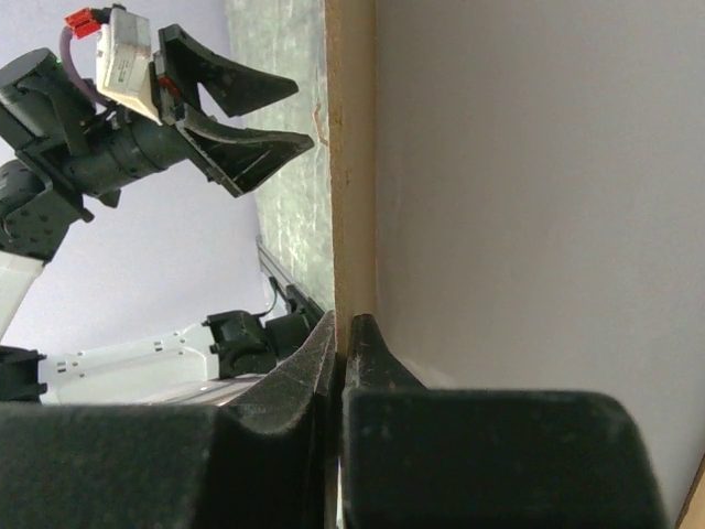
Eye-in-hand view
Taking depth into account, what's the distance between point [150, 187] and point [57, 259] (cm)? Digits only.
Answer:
19.2
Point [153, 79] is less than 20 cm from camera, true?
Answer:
no
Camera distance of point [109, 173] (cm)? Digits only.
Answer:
41.6
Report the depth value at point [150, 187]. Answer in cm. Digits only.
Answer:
82.6
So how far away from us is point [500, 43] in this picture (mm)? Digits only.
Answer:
247
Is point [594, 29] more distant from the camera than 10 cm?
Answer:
yes
